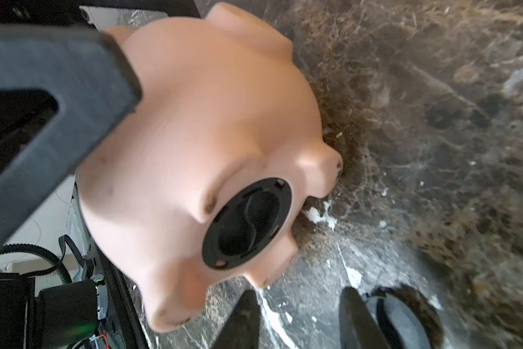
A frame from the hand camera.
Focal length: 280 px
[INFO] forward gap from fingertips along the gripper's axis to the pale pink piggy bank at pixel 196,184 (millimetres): 10
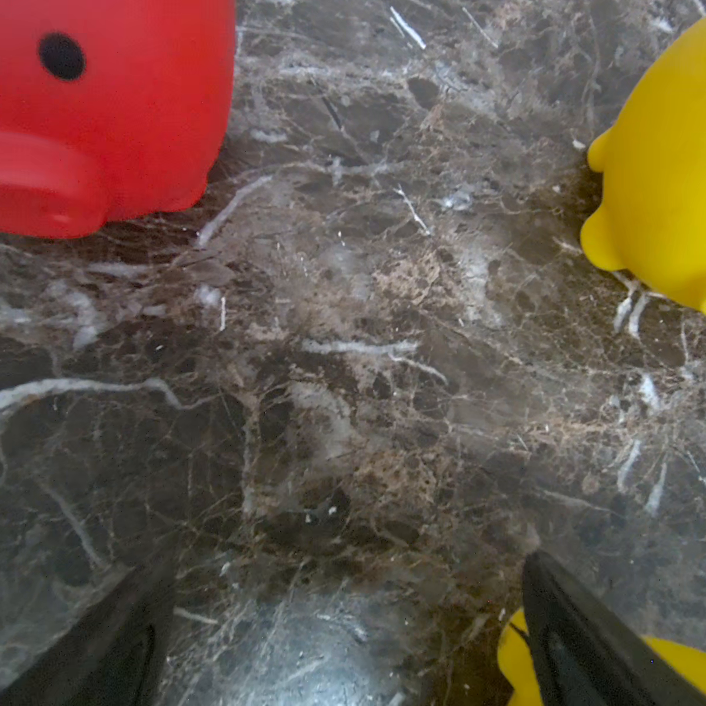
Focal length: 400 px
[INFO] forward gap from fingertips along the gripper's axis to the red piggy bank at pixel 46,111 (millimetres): 32
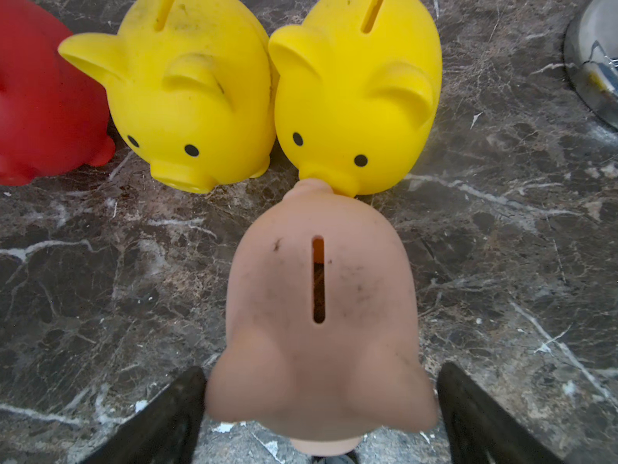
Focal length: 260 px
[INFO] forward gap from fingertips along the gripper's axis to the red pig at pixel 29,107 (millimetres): 112
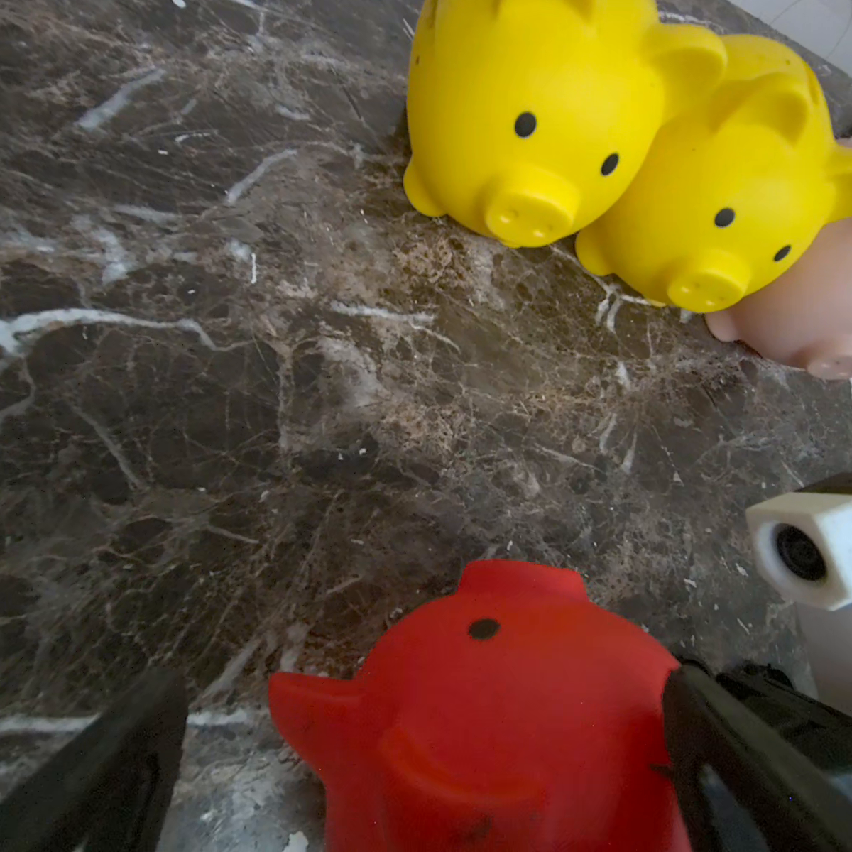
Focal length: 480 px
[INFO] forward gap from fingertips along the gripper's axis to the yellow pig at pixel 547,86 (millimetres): 126
